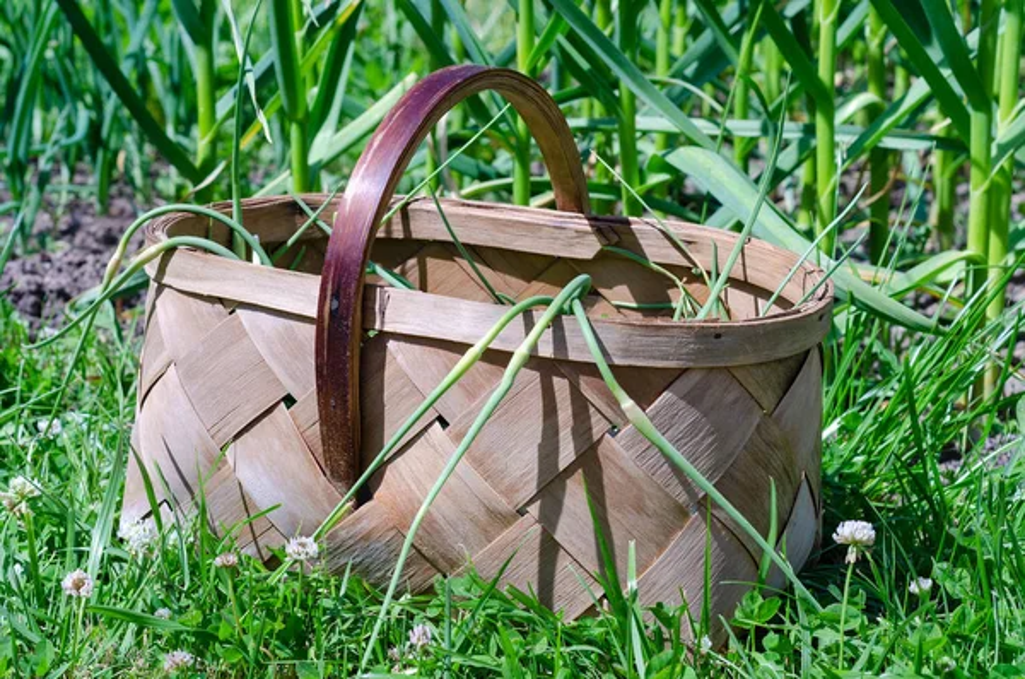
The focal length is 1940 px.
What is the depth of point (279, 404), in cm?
111.5
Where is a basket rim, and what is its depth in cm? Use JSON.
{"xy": [381, 296], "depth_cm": 106.6}
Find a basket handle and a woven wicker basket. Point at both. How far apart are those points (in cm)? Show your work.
Basket handle: pixel (374, 209), depth ≈ 104.7 cm
Woven wicker basket: pixel (556, 416), depth ≈ 106.0 cm
Gap in the image plane ≈ 14.9 cm
Depth gap = 106.0 - 104.7 = 1.3 cm
Distance = √(gap in the image plane² + depth gap²) = √(14.9² + 1.3²) = 15.0 cm
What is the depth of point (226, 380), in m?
1.127
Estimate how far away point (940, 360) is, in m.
1.366
